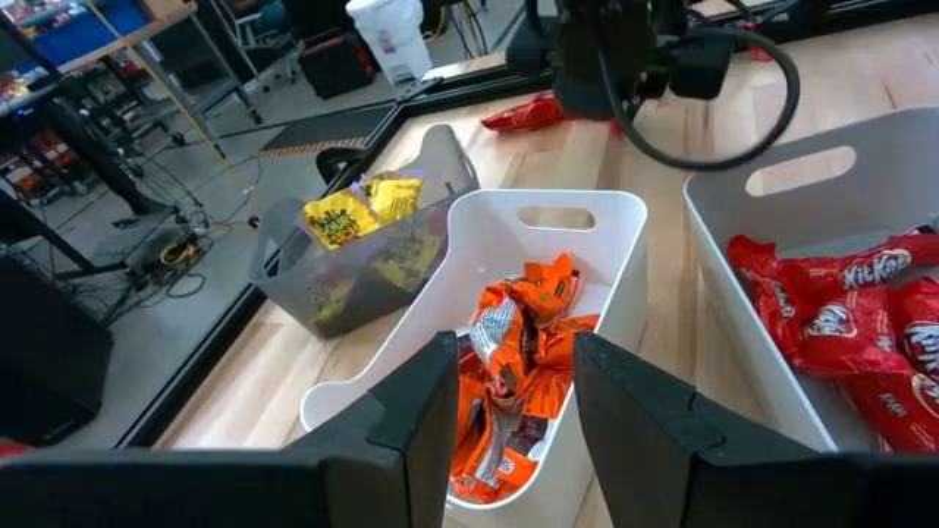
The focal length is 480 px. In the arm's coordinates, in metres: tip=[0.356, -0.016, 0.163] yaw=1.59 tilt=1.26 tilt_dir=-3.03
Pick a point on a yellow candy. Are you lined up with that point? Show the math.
Yellow candy: pixel (338, 219)
Spot straight below the gripper: below the picture
Error right in the picture ≈ -0.164 m
Error up in the picture ≈ 0.275 m
Picture right, in the arm's axes = (cos(yaw), sin(yaw)) = (cos(1.59), sin(1.59)) = (-0.019, 1.000)
Picture up, in the arm's axes = (-sin(yaw), cos(yaw)) = (-1.000, -0.019)
Move = error right * picture right + error up * picture up = -0.164 * (-0.019, 1.000) + 0.275 * (-1.000, -0.019) = (-0.272, -0.169) m
Goal = tip + move = (0.356, -0.016) + (-0.272, -0.169) = (0.084, -0.185) m
Length of the move = sqrt((-0.272)^2 + (-0.169)^2) = 0.320 m
Lined up (within 0.02 m)? 0.320 >= 0.02, so no
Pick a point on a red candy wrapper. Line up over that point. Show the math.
Red candy wrapper: pixel (914, 298)
Spot straight below the gripper: below the picture
Error right in the picture ≈ 0.176 m
Error up in the picture ≈ 0.099 m
Picture right, in the arm's axes = (cos(yaw), sin(yaw)) = (cos(1.59), sin(1.59)) = (-0.019, 1.000)
Picture up, in the arm's axes = (-sin(yaw), cos(yaw)) = (-1.000, -0.019)
Move = error right * picture right + error up * picture up = 0.176 * (-0.019, 1.000) + 0.099 * (-1.000, -0.019) = (-0.102, 0.174) m
Goal = tip + move = (0.356, -0.016) + (-0.102, 0.174) = (0.254, 0.158) m
Length of the move = sqrt((-0.102)^2 + 0.174^2) = 0.202 m
Already lined up (within 0.02 m)? 0.202 >= 0.02, so no
